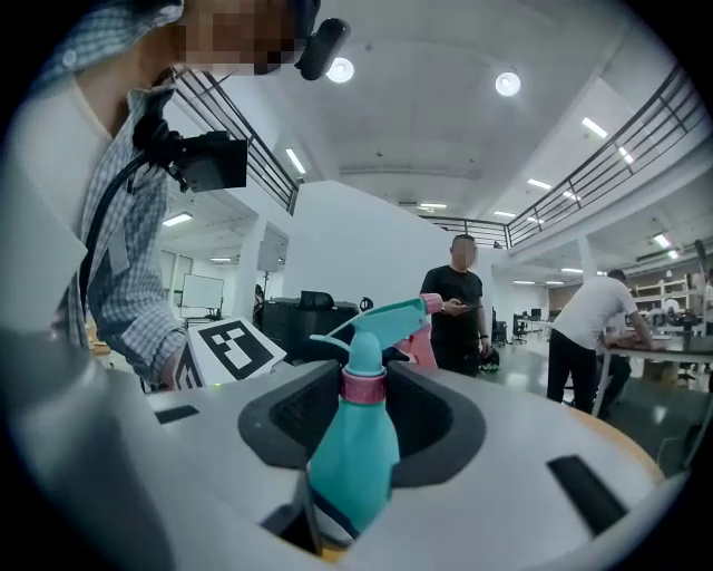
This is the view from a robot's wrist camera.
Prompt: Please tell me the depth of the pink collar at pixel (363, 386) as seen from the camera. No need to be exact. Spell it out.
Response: Ten centimetres

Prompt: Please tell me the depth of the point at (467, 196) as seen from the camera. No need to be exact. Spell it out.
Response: Four hundred eighty-two centimetres

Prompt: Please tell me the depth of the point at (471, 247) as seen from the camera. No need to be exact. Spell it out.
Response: One hundred five centimetres

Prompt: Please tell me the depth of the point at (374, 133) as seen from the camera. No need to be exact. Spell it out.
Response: Three hundred thirty-four centimetres

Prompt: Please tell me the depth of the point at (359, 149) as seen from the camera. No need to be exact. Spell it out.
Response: Three hundred ninety centimetres

